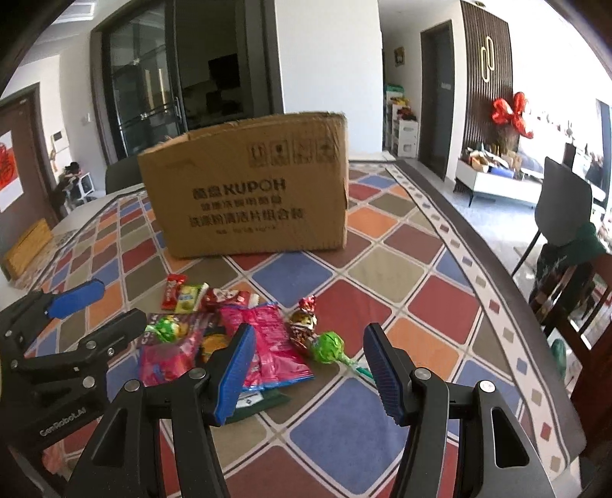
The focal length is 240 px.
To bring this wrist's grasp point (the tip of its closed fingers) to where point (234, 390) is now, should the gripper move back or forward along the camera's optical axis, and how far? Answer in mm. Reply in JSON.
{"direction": "back", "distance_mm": 50}

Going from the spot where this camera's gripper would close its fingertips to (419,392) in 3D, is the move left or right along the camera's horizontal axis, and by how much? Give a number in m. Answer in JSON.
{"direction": "right", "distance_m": 0.036}

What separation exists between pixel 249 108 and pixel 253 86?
0.173 metres

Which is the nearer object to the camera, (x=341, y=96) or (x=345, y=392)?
(x=345, y=392)

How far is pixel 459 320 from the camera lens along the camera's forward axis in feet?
0.621

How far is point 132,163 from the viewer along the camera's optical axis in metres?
0.753

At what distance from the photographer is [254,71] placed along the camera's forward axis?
1141 mm

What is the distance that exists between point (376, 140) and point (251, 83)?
0.935 meters

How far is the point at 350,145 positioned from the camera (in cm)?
133.1

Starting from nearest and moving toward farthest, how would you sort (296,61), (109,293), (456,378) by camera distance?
(456,378)
(109,293)
(296,61)

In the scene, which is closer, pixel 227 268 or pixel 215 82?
pixel 227 268

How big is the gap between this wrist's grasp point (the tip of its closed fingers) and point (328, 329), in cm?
7.5

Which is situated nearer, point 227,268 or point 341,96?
point 227,268

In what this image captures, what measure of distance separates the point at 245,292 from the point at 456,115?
2790mm

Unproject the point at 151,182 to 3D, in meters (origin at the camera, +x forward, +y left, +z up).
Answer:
(0.213, 0.180, 0.092)

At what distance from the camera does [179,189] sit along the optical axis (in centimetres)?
22.2

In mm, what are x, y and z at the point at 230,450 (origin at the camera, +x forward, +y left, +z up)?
(120, 56, -131)

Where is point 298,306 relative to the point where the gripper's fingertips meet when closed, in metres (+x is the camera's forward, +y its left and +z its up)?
(0.077, 0.011, -0.001)

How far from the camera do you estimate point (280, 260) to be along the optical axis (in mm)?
276

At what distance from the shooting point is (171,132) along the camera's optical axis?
132.9cm

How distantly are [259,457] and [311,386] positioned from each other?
68 mm

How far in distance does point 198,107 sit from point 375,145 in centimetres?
299.1

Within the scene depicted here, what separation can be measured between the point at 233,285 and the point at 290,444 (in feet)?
0.564

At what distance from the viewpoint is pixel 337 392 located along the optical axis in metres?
0.155

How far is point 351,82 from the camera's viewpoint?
106.1 cm

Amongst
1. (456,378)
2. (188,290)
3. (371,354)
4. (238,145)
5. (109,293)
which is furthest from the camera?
(109,293)

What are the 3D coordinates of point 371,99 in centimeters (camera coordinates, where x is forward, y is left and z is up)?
(112.5, -37.1, 97.7)
